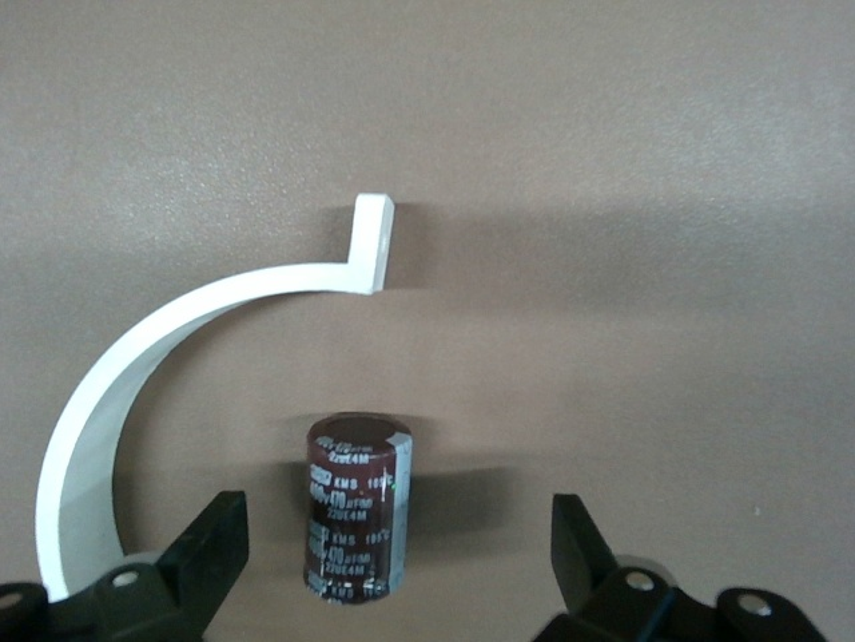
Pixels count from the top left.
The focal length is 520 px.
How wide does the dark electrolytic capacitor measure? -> 2.6 cm
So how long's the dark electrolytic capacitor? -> 5.2 cm
